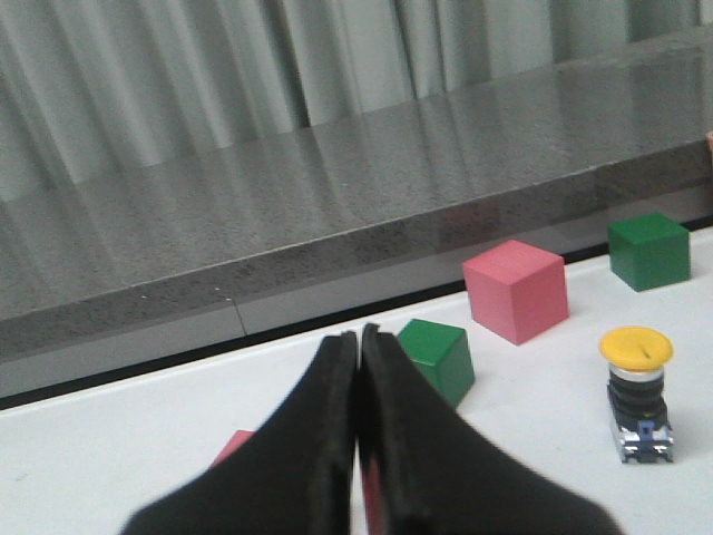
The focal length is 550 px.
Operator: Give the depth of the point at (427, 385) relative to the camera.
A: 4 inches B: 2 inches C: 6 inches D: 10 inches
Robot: A
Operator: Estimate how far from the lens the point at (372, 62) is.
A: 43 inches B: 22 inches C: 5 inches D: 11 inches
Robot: A
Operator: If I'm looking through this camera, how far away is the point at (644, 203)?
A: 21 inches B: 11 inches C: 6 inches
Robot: A
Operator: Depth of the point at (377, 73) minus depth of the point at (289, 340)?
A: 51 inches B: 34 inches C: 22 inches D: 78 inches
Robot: C
